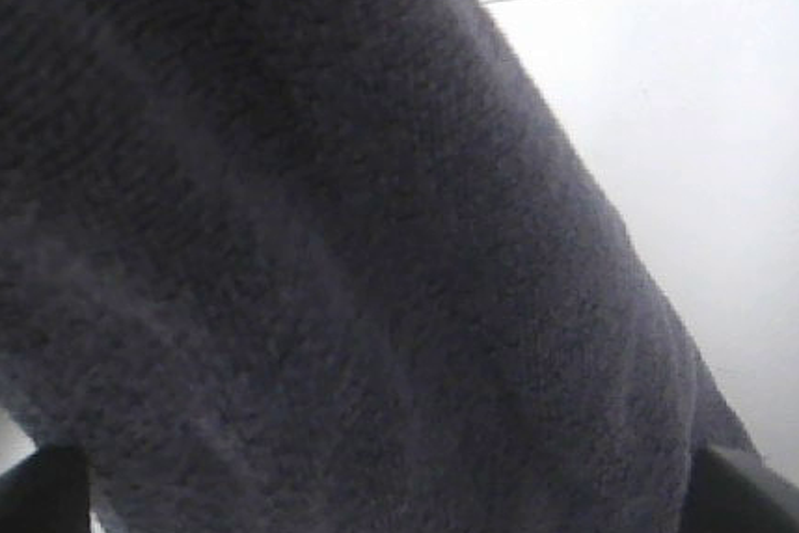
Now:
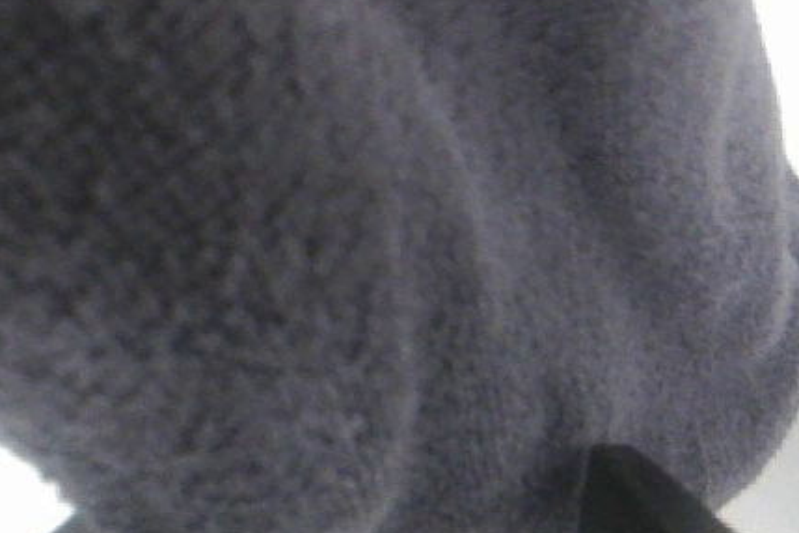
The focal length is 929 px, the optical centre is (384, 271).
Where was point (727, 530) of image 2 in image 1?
on the gripper
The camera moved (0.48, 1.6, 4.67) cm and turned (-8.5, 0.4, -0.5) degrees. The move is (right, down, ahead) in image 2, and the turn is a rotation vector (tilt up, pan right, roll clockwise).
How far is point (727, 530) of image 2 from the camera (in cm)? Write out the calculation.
Match in image 1: it moves with the camera, so can't triangulate
Estimated depth ≈ 9.6 cm
